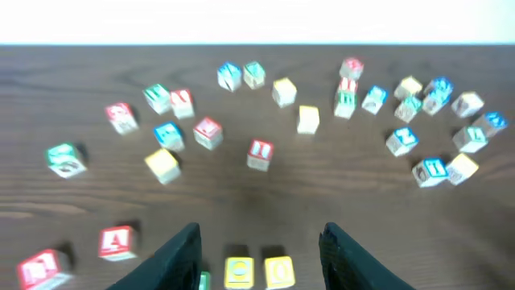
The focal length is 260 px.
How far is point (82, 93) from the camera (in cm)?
44.0
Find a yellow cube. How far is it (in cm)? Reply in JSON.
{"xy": [238, 272], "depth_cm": 28.4}
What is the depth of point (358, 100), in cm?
49.4
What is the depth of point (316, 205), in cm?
36.7
